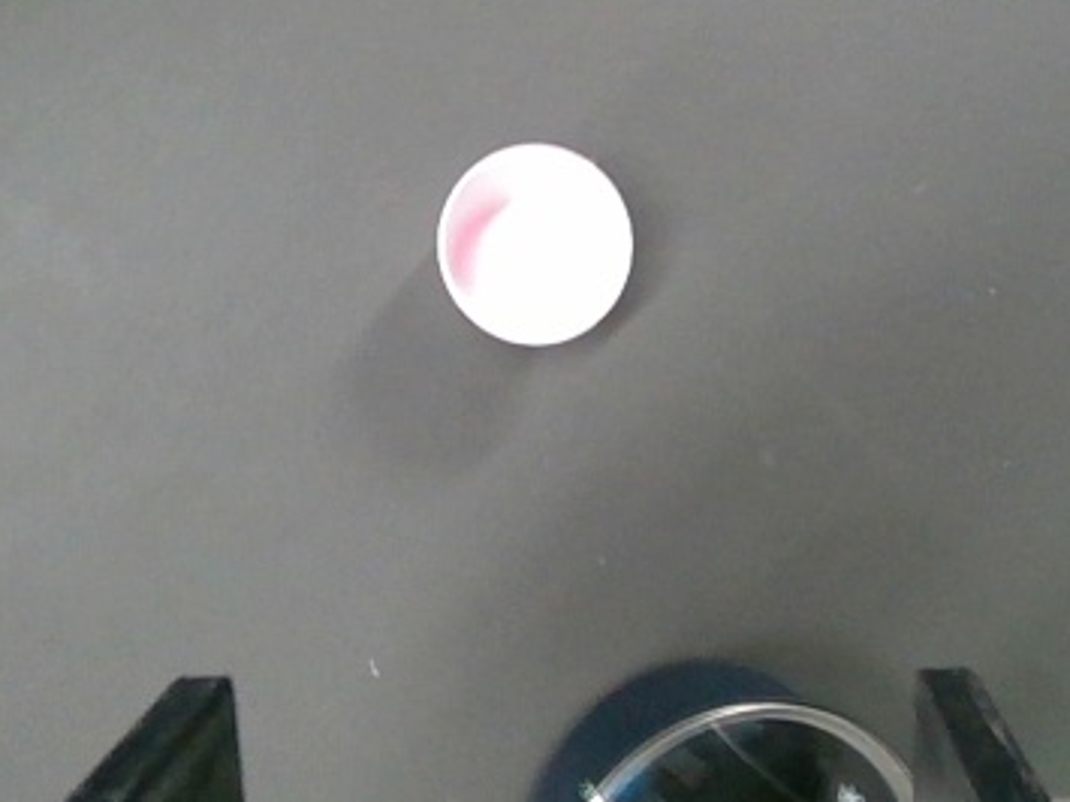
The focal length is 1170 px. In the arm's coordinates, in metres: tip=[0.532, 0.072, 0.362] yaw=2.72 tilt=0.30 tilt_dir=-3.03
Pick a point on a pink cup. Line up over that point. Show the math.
Pink cup: pixel (535, 239)
Spot straight below the gripper: (420, 503)
Error right in the picture ≈ 0.046 m
Error up in the picture ≈ 0.114 m
Picture right, in the arm's axes = (cos(yaw), sin(yaw)) = (cos(2.72), sin(2.72)) = (-0.912, 0.409)
Picture up, in the arm's axes = (-sin(yaw), cos(yaw)) = (-0.409, -0.912)
Move = error right × picture right + error up × picture up = 0.046 × (-0.912, 0.409) + 0.114 × (-0.409, -0.912) = (-0.089, -0.085) m
Target = tip + move = (0.532, 0.072) + (-0.089, -0.085) = (0.443, -0.013) m
Distance to move = √((-0.089)² + (-0.085)²) = 0.123 m
Already lined up (within 0.02 m)? 0.123 ≥ 0.02, so no
